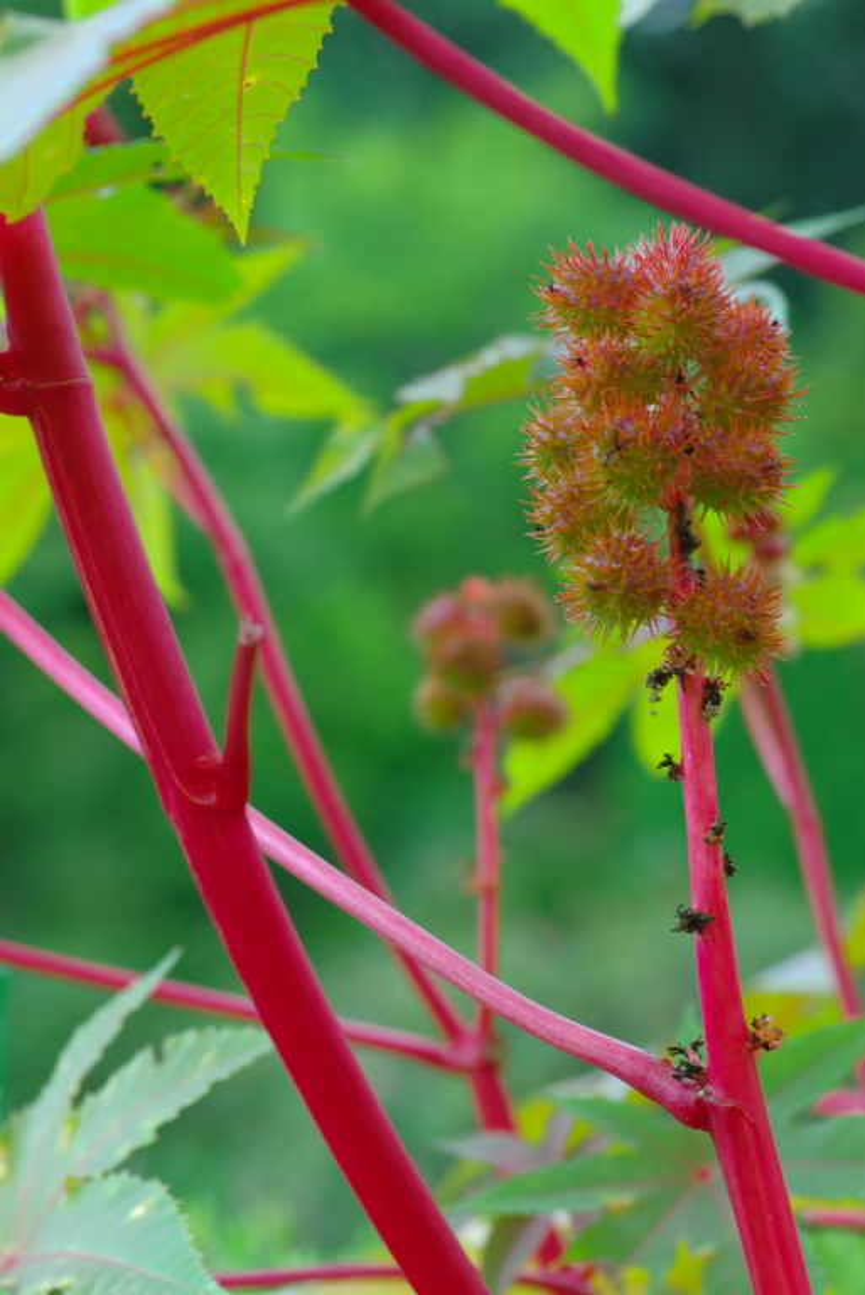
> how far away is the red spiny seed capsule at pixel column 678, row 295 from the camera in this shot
The camera is 34.5 centimetres from the red spiny seed capsule at pixel column 678, row 295.
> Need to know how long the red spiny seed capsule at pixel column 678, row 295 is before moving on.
Maybe 2.3 centimetres.
